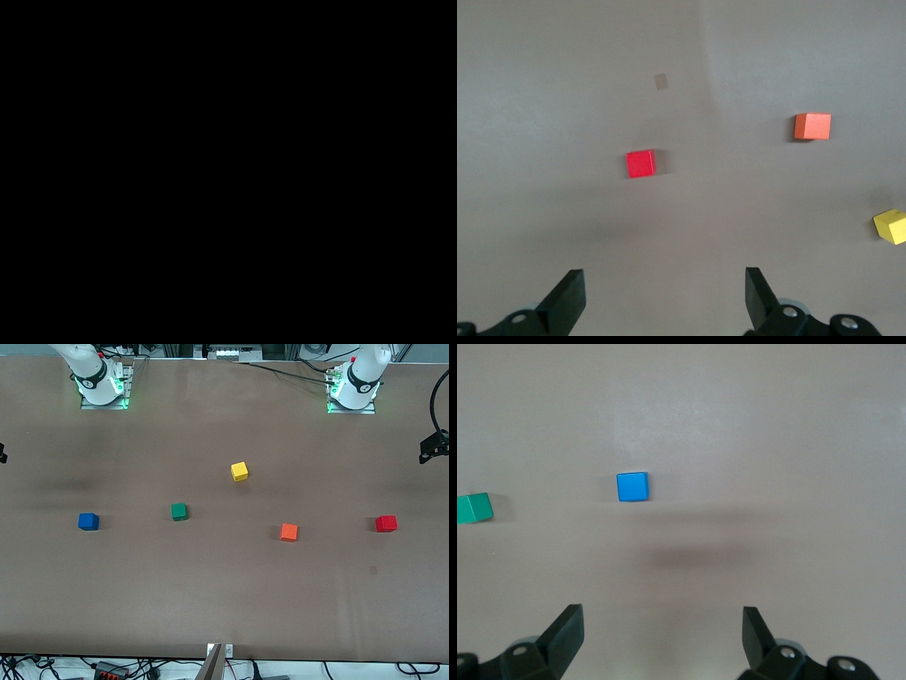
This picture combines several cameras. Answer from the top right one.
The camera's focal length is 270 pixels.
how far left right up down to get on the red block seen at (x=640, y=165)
7.4 centimeters to the left and 4.2 centimeters up
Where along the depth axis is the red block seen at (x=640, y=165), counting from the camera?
53.5 centimeters
